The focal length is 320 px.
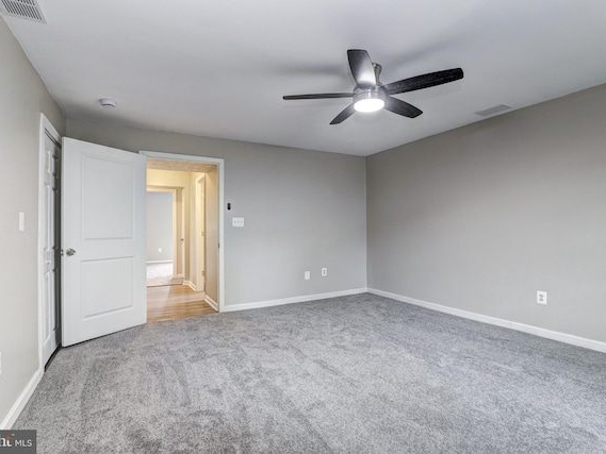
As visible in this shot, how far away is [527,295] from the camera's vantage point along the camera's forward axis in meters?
3.36

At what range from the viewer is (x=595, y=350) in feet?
9.36

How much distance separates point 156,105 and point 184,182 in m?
3.65

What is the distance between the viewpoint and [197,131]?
4.00 metres

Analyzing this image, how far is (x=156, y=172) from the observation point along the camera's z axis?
6465 mm

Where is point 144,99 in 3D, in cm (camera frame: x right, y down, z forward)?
(-149, -120, 304)

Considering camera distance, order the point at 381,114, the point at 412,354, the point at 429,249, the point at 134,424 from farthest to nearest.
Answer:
1. the point at 429,249
2. the point at 381,114
3. the point at 412,354
4. the point at 134,424

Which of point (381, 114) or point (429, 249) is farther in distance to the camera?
point (429, 249)

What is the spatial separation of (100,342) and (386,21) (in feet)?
11.9

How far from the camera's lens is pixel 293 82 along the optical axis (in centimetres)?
271

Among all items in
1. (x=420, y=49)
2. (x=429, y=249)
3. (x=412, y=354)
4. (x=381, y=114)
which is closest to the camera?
(x=420, y=49)

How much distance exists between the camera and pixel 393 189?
498 centimetres

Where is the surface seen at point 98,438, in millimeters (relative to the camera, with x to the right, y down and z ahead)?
(-1091, 1130, 1723)

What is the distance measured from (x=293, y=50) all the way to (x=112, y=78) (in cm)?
154

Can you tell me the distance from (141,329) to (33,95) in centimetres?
243

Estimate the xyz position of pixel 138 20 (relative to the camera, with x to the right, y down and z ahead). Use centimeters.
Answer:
(-97, -122, 191)

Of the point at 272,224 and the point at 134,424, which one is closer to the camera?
the point at 134,424

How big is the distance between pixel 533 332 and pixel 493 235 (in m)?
1.07

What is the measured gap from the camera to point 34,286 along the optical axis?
230 cm

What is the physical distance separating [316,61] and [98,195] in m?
2.55

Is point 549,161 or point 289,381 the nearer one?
point 289,381

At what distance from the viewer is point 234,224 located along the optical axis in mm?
4423

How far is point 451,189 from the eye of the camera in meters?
4.13
